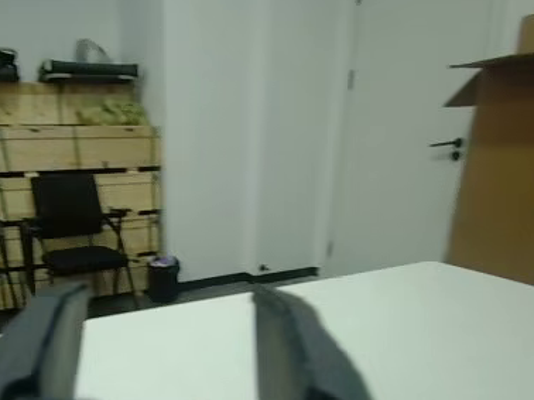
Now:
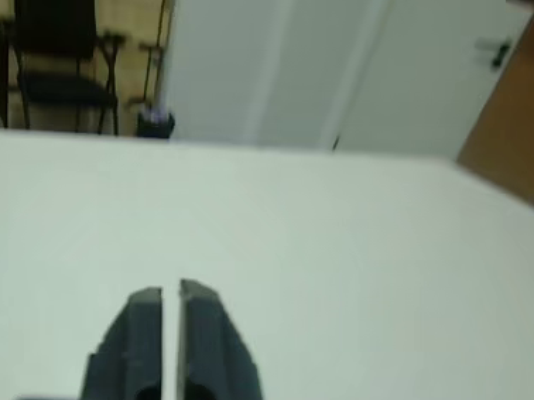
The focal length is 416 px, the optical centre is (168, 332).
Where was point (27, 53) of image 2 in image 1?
[48, 238]
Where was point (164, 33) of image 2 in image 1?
[158, 199]
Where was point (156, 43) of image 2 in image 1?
[152, 207]
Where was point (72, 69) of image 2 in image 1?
[86, 243]
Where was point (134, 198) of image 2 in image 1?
[168, 361]
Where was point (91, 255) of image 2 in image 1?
out of view
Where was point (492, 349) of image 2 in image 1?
out of view
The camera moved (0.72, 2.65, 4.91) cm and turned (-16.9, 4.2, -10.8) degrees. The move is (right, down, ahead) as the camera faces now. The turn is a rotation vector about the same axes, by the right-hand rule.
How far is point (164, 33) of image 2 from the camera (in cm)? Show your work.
Match in image 1: (158, 199)
Lens distortion: small
Without the rotation = (158, 199) rotated by (16.9, -4.2, 10.8) degrees = (165, 42)
Disparity in y = 42 - 33 = 9 px, too small to triangulate
Estimated depth ≈ 274.5 cm
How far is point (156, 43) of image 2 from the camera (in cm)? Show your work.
Match in image 1: (152, 207)
Lens distortion: small
Without the rotation = (152, 207) rotated by (16.9, -4.2, 10.8) degrees = (157, 51)
Disparity in y = 51 - 43 = 8 px, too small to triangulate
Estimated depth ≈ 277.2 cm
